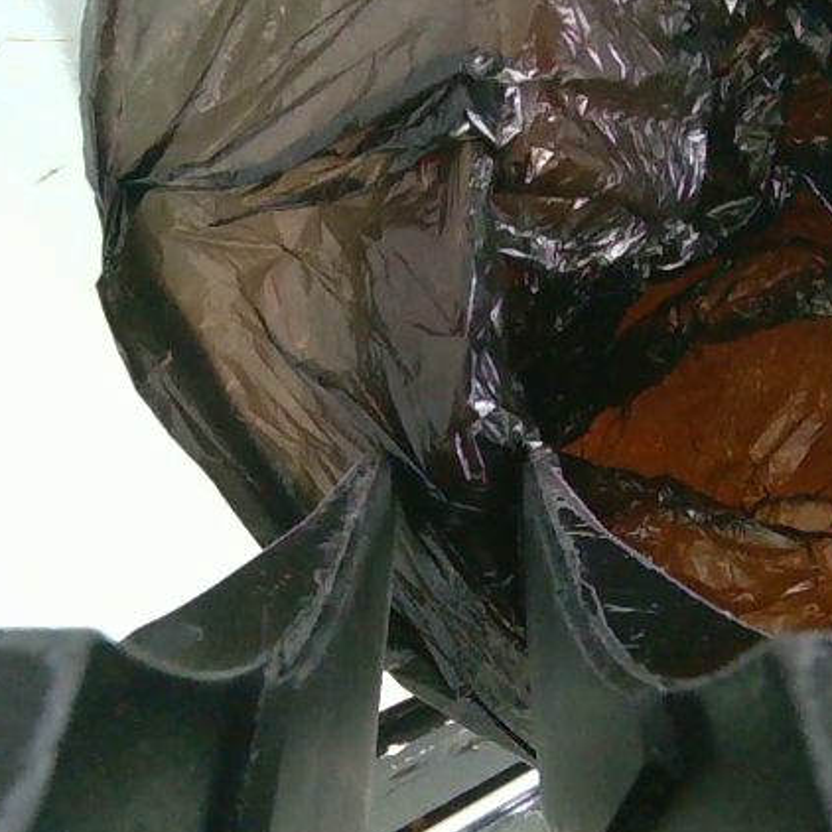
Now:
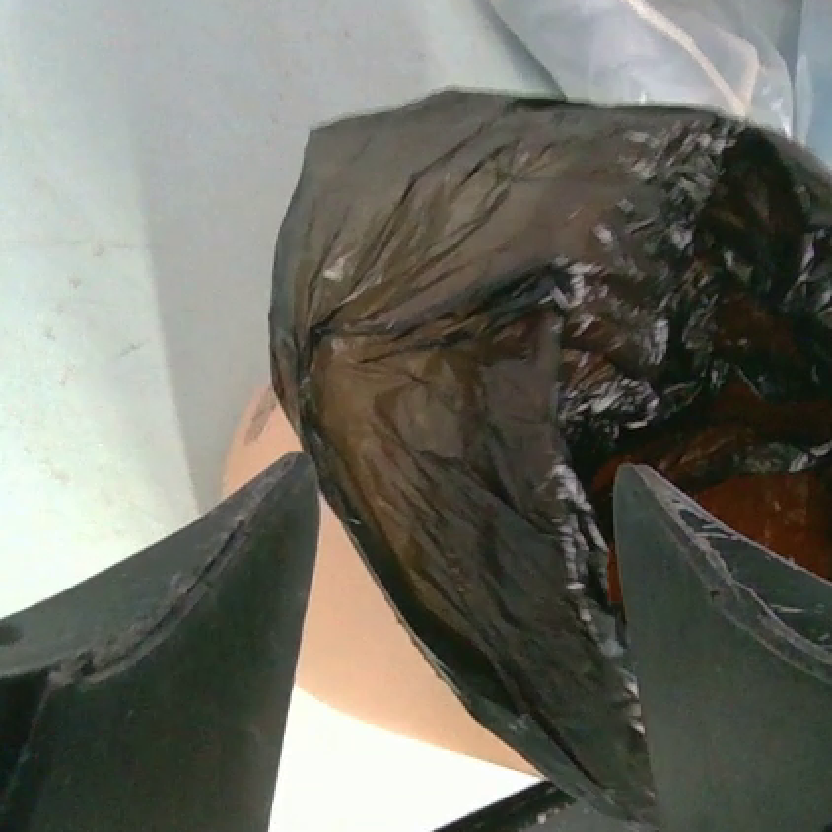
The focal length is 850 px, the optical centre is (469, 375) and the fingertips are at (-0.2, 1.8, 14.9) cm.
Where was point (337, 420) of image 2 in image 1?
[192, 307]
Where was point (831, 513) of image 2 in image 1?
out of view
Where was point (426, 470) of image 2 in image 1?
[311, 384]
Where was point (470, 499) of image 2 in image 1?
[366, 433]
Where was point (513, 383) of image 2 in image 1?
[411, 268]
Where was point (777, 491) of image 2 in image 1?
out of view
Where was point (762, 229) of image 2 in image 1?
out of view
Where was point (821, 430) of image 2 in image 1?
out of view
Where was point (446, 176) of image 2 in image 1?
out of view
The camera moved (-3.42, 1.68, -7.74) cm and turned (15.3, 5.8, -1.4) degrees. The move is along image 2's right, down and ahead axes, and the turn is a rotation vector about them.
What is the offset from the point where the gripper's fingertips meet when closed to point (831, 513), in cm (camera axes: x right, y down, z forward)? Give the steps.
Match in image 1: out of view, so can't triangulate
Estimated depth ≈ 36.0 cm
Right of the camera = (x − centre x) × depth ÷ focal length = (831 − 469) × 36.0 ÷ 850 = 15.3 cm
Down from the camera = (y − centre y) × depth ÷ focal length = (513 − 375) × 36.0 ÷ 850 = 5.8 cm
From the fingertips = (right, down, depth) − fingertips = (15.3, 5.8, 36.0) − (-0.2, 1.8, 14.9) = (15.5, 4.0, 21.1) cm
Would the fingertips close on that exact spot? no
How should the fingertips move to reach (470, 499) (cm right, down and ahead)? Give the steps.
Match in image 1: (366, 433)
Lens distortion: small
Corrected for the turn = (366, 433) rotated by (-15.3, -5.8, 1.4) degrees = (264, 671)
Parallax in x = 264 − 470 = -206 px
Pixels from centre = 264 − 469 = -205 px
Depth = (focal length × move right − pixels from centre × move ahead) ÷ parallax = (850 × (-3.42) − (-205) × (-7.74)) ÷ (-206) = (-2907 − 1586.7) ÷ (-206) = -4493.7 ÷ (-206) = 21.8 cm
Right of the camera = (x − centre x) × depth ÷ focal length = (470 − 469) × 21.8 ÷ 850 = 0.0 cm
Down from the camera = (y − centre y) × depth ÷ focal length = (499 − 375) × 21.8 ÷ 850 = 3.2 cm
From the fingertips = (right, down, depth) − fingertips = (0.0, 3.2, 21.8) − (-0.2, 1.8, 14.9) = (0.2, 1.4, 6.9) cm
Would the fingertips close on that exact spot? no
